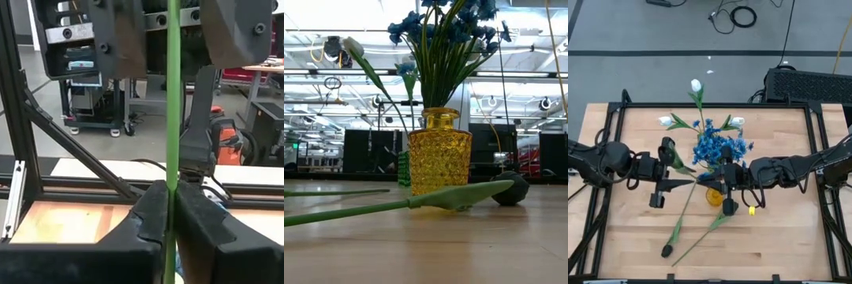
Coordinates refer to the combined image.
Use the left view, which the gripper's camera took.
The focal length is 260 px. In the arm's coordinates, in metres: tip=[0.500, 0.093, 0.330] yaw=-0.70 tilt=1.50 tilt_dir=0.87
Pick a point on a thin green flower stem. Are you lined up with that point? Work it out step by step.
Thin green flower stem: pixel (171, 95)
Spot straight below the gripper: (172, 188)
Error right in the picture ≈ 0.000 m
Error up in the picture ≈ 0.011 m
Picture right, in the arm's axes = (cos(yaw), sin(yaw)) = (cos(-0.70), sin(-0.70)) = (0.765, -0.644)
Picture up, in the arm's axes = (-sin(yaw), cos(yaw)) = (0.644, 0.765)
Move = error right · picture right + error up · picture up = 0.000 · (0.765, -0.644) + 0.011 · (0.644, 0.765) = (0.007, 0.008) m
Target = tip + move = (0.500, 0.093) + (0.007, 0.008) = (0.507, 0.101) m
Length of the move = √(0.007² + 0.008²) = 0.011 m
Lined up (within 0.02 m)? 0.011 < 0.02, so yes
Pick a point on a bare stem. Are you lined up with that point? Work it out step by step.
Bare stem: pixel (170, 180)
Spot straight below the gripper: (172, 188)
Error right in the picture ≈ -0.001 m
Error up in the picture ≈ 0.001 m
Picture right, in the arm's axes = (cos(yaw), sin(yaw)) = (cos(-0.70), sin(-0.70)) = (0.765, -0.644)
Picture up, in the arm's axes = (-sin(yaw), cos(yaw)) = (0.644, 0.765)
Move = error right · picture right + error up · picture up = -0.001 · (0.765, -0.644) + 0.001 · (0.644, 0.765) = (0.000, 0.001) m
Target = tip + move = (0.500, 0.093) + (0.000, 0.001) = (0.500, 0.094) m
Length of the move = √(0.000² + 0.001²) = 0.001 m
Lined up (within 0.02 m)? 0.001 < 0.02, so yes
